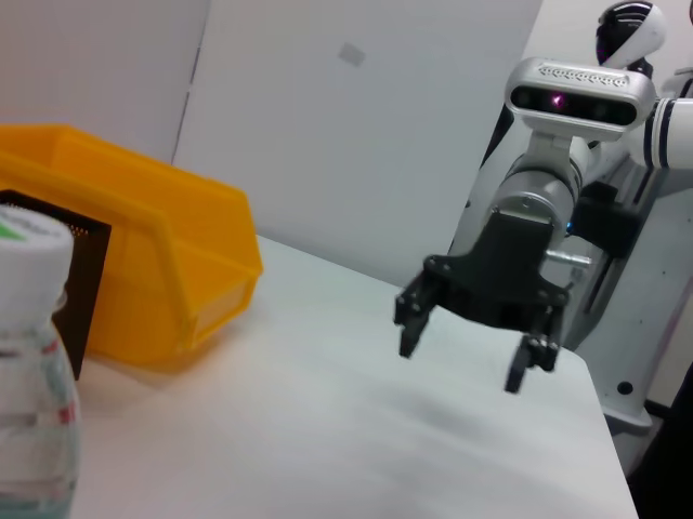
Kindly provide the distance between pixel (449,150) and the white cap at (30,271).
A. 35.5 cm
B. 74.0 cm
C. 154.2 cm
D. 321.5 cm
B. 74.0 cm
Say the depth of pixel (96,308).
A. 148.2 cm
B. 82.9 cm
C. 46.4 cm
C. 46.4 cm
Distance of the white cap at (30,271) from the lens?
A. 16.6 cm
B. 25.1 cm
A. 16.6 cm
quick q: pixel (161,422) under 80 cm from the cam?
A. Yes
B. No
A. Yes
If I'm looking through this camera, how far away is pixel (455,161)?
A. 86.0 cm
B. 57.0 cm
A. 86.0 cm
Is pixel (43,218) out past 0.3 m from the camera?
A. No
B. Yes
A. No
